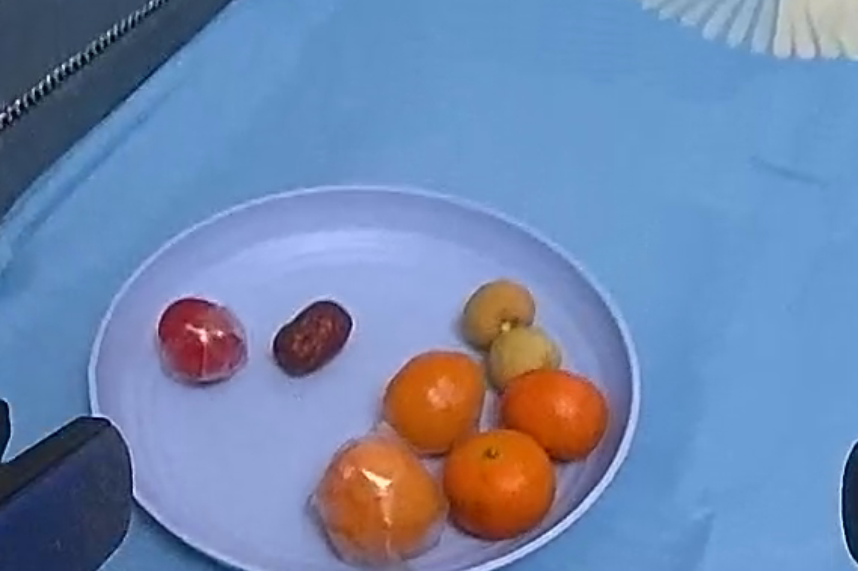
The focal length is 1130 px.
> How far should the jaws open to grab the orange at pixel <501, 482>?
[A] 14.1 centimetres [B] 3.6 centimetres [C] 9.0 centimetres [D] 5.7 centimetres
[B]
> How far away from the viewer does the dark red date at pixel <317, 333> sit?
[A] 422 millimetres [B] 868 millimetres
[A]
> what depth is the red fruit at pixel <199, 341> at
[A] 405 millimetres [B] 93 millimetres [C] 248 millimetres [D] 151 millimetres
[A]
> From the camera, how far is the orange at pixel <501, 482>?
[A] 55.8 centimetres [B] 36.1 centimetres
[B]
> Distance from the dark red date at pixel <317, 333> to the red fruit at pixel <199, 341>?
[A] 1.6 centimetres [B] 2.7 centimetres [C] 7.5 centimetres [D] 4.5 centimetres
[D]
